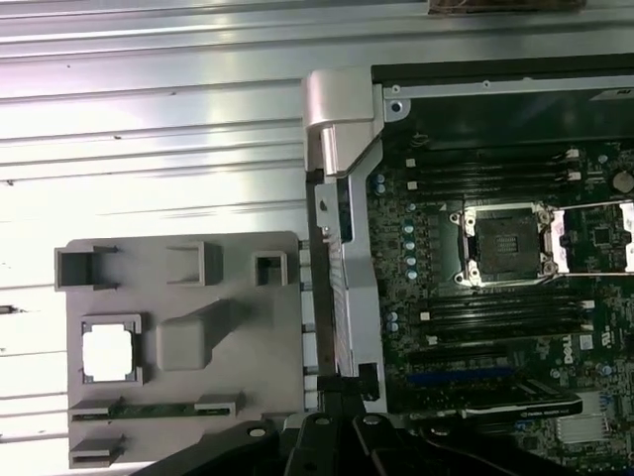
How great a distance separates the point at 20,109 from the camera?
373 millimetres

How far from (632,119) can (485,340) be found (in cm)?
21.7

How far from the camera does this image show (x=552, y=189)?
36.1cm

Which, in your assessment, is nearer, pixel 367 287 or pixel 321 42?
pixel 367 287

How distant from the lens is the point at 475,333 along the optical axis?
0.355 m

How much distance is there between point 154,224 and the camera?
1.221 ft

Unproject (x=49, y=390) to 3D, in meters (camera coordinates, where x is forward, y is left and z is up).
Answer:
(0.365, 0.253, -0.139)

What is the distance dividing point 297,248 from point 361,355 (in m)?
0.179

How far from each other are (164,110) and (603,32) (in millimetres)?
442

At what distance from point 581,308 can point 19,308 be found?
52.2 centimetres

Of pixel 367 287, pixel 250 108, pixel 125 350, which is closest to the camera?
pixel 367 287

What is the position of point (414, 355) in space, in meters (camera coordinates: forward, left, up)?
(0.352, -0.088, -0.101)

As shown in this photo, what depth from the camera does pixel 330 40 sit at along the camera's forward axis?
0.382 metres

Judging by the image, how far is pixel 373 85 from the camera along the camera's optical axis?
21.2 centimetres

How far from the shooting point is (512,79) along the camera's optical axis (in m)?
0.213

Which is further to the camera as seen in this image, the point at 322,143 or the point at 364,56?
the point at 364,56

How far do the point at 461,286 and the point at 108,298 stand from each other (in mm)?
327

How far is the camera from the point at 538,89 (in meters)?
0.215

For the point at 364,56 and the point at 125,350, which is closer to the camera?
the point at 125,350

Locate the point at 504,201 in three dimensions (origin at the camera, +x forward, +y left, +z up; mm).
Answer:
(361, -174, 38)

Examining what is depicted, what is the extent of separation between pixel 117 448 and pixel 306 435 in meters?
0.338

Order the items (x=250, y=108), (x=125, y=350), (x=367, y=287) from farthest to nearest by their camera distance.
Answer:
(x=250, y=108), (x=125, y=350), (x=367, y=287)

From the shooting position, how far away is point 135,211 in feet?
1.222
